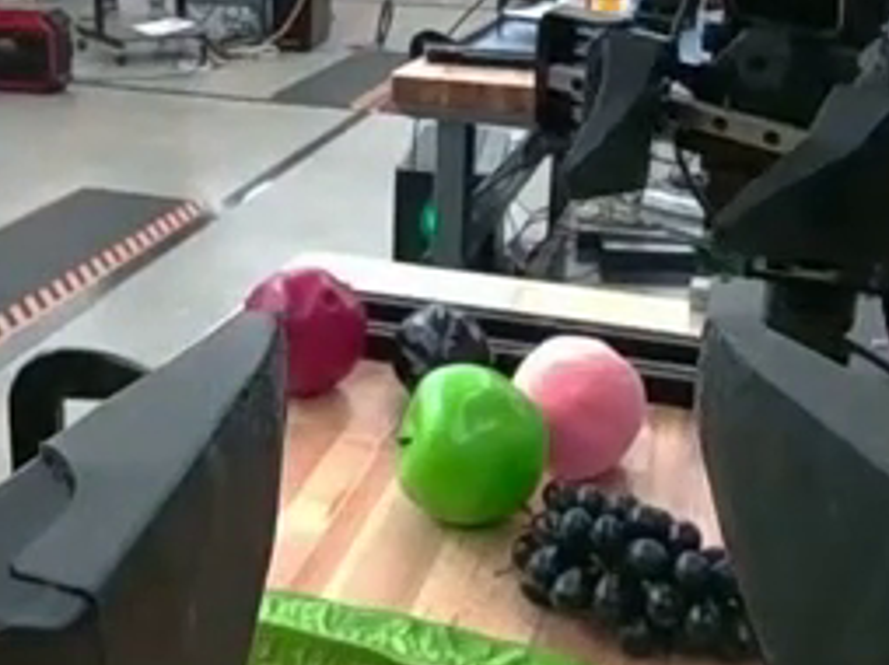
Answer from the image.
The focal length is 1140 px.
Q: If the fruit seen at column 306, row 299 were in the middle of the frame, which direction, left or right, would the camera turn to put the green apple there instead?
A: Right
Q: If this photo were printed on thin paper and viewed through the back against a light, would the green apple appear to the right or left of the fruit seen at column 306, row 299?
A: Left
